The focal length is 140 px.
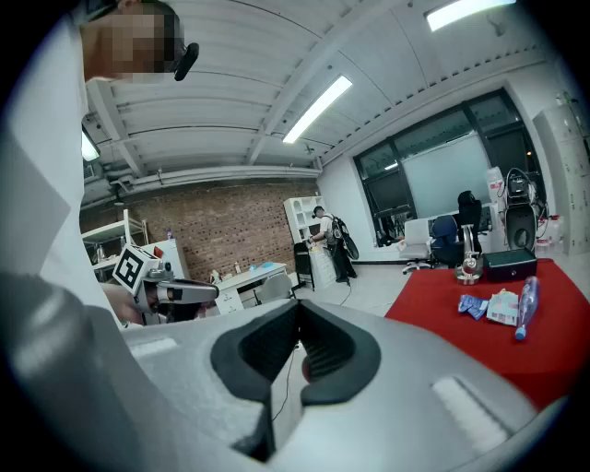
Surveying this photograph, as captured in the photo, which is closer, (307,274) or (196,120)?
(196,120)

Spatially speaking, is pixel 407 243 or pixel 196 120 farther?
pixel 407 243

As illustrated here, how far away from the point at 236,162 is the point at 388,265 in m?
3.741

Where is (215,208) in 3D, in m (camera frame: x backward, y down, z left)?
(-2.237, -0.406, 1.477)

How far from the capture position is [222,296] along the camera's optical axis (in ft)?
5.449

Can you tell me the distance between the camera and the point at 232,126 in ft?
5.266

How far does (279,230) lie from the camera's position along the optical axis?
114.38 inches

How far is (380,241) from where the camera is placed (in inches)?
111.72

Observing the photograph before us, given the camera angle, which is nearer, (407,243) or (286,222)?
(407,243)

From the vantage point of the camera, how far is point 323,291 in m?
2.417

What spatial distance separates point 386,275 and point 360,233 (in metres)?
1.099

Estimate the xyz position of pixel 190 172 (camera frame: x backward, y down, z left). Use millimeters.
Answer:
(-1695, -886, 1629)

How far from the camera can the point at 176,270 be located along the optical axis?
53.03 inches

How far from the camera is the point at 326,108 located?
130.3 cm

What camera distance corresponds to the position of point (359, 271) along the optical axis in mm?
2841

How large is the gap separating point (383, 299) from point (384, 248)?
1361 millimetres

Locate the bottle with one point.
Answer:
(525,311)

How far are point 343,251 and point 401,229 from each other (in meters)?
1.438
